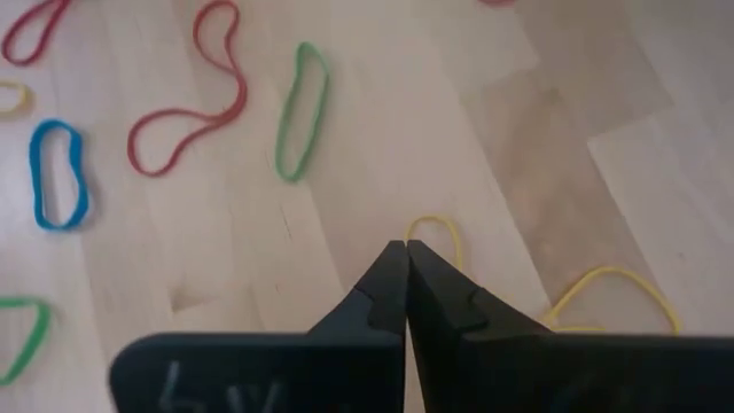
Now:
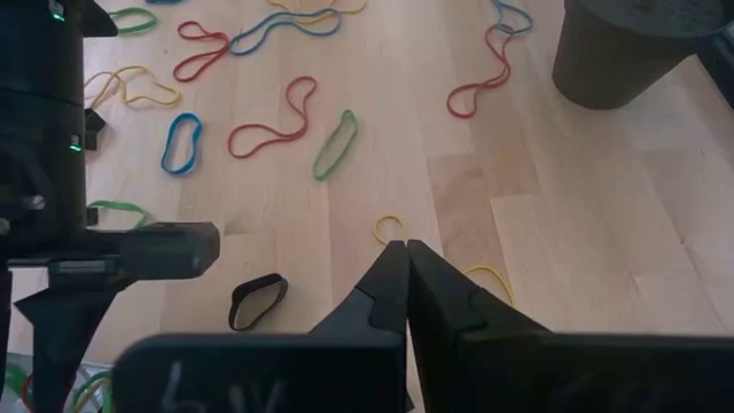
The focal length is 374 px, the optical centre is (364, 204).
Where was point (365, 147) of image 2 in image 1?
[351, 102]
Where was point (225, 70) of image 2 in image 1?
[83, 24]
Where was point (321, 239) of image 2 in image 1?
[326, 283]
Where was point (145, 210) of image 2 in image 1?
[40, 300]
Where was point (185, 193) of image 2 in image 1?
[91, 257]
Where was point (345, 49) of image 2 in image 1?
out of view
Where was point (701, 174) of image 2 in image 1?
out of view
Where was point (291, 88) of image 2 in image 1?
[200, 29]
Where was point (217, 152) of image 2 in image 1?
[118, 174]
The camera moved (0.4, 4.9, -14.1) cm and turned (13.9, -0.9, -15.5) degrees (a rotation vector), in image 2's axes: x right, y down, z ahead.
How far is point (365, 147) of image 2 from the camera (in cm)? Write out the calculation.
In image 1: (351, 102)
Lens distortion: small
Corrected for the turn = (351, 102) rotated by (-13.9, 0.9, 15.5) degrees = (372, 195)
Shift in y = 195 - 147 = 48 px
Pixels from centre = 195 - 204 = -9 px
Depth = (focal length * move down - pixels from centre * move ahead) / shift = (374 * 4.9 - (-9) * (-14.1)) / 48 = (1832.6 - 126.9) / 48 = 1705.7 / 48 = 35.5 cm
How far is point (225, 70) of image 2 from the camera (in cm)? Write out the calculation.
In image 1: (83, 24)
Lens distortion: small
Corrected for the turn = (83, 24) rotated by (-13.9, 0.9, 15.5) degrees = (159, 68)
Shift in x = 159 - 225 = -66 px
Pixels from centre = 159 - 364 = -205 px
Depth = (focal length * move right - pixels from centre * move ahead) / shift = (374 * 0.4 - (-205) * (-14.1)) / (-66) = (149.6 - 2890.5) / (-66) = -2740.9 / (-66) = 41.5 cm
